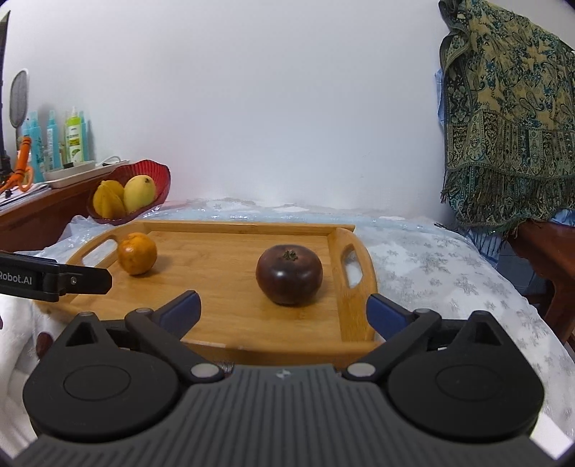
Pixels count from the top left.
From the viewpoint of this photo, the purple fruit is 23.7 cm away.
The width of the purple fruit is 6.4 cm.
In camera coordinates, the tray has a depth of 28.0 cm.
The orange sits 27.4 cm from the camera.
